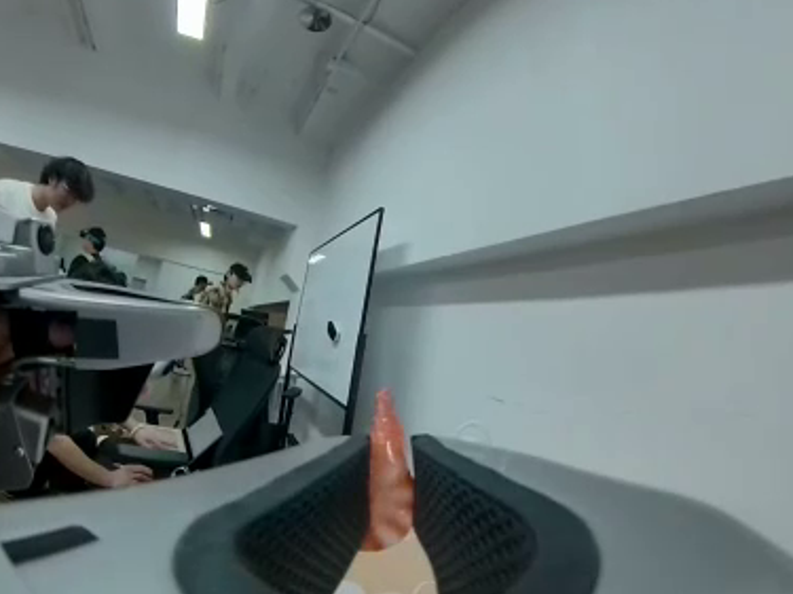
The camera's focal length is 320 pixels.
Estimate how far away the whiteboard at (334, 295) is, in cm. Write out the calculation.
Actual span ≈ 86.8 cm
Opposite edges: (319, 387), (346, 229)
Apparent span = sqrt((346 - 319)^2 + (387 - 229)^2) = 160 px
Depth = focal length * actual span / apparent span = 320 * 86.8 / 160 = 173.6 cm
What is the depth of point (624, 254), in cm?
70.8
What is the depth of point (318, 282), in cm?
203.6
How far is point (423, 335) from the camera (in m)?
1.447
